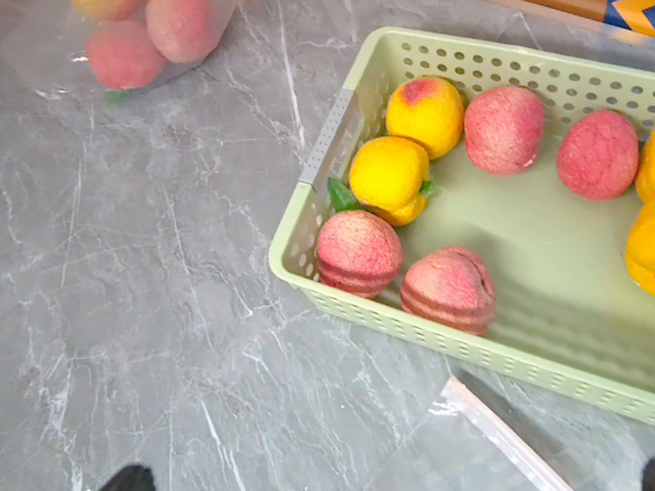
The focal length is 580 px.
(1) I'd like to know the width of the pink peach at column 503, row 114. In centimetres, please. Roughly is fine. Reply in plain English.
Solution: roughly 6 cm
(2) Can you tell how far the pink peach at column 503, row 114 is from the camera (centimetres)? Roughly is fine. Reply in plain English.
Solution: It's roughly 42 cm from the lens.
